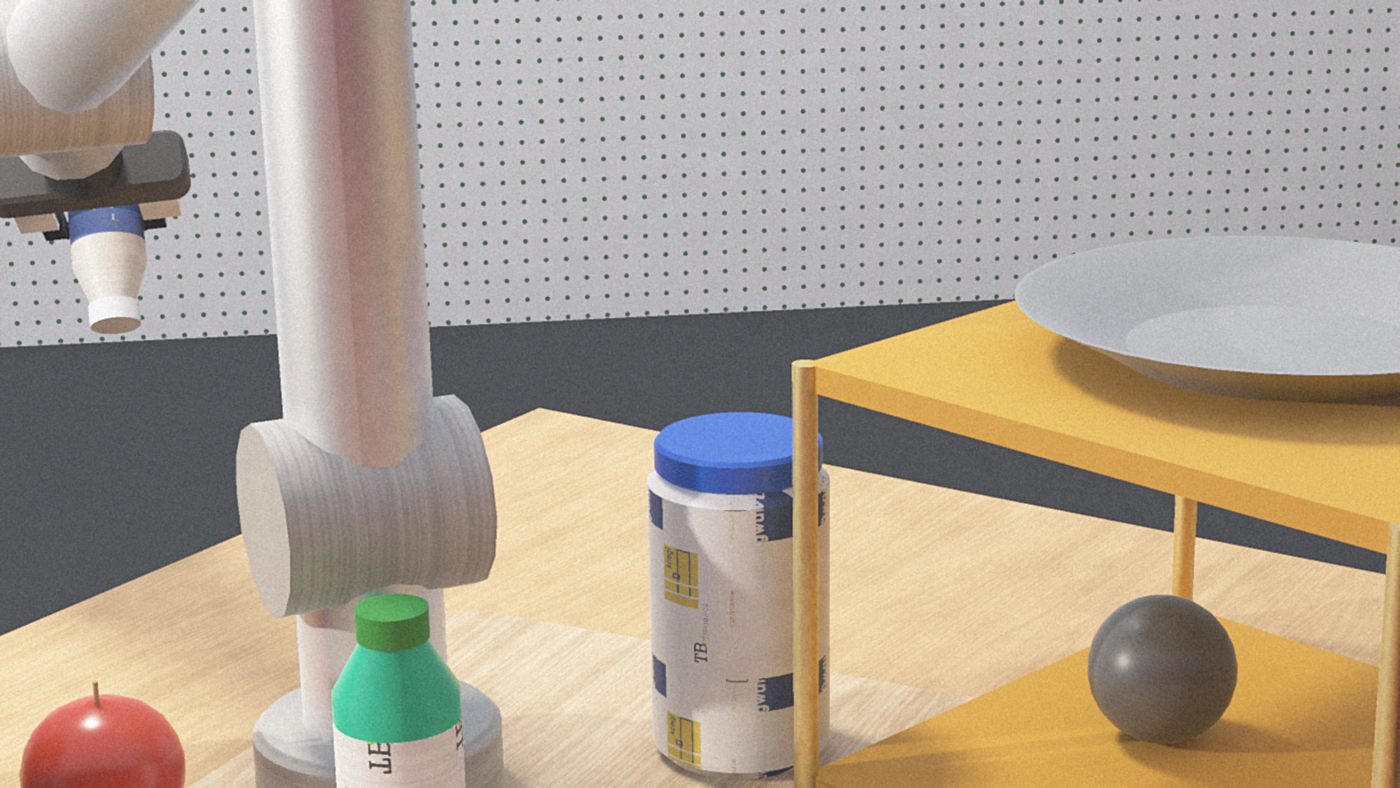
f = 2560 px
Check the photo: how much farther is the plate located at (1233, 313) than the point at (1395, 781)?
Approximately 8.8 in
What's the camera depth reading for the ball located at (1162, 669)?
Approximately 44.0 in
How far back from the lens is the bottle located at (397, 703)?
Approximately 40.4 in
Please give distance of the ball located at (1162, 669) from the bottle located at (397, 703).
Approximately 13.2 in
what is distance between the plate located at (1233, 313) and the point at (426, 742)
Approximately 15.6 in
